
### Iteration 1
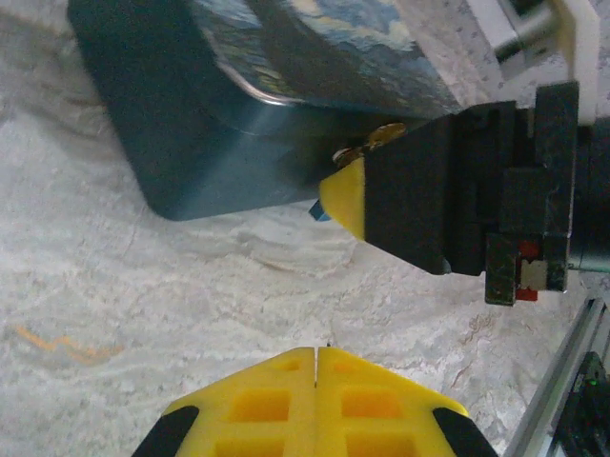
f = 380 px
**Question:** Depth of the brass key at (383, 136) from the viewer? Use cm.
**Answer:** Roughly 16.2 cm.


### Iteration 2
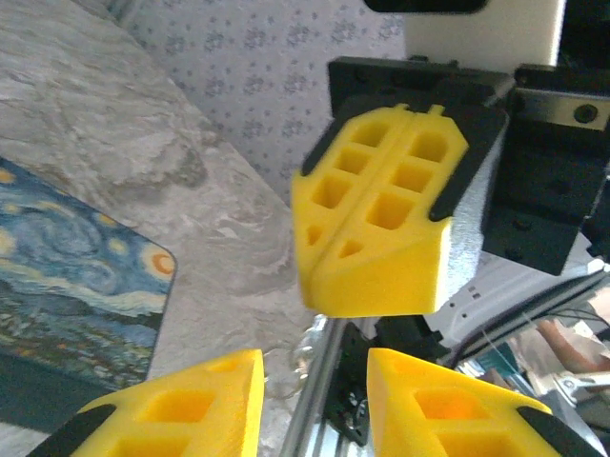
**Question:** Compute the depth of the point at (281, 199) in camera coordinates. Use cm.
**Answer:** Roughly 81.7 cm.

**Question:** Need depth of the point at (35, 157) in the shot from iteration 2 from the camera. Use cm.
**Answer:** Roughly 37.1 cm.

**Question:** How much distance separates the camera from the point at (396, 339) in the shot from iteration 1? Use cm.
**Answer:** Roughly 24.2 cm.

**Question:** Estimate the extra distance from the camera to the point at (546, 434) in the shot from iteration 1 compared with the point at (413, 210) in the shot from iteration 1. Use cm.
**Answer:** Roughly 18.5 cm.

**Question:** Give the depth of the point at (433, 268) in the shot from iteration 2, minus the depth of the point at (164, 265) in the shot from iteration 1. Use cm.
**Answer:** -6.3 cm.

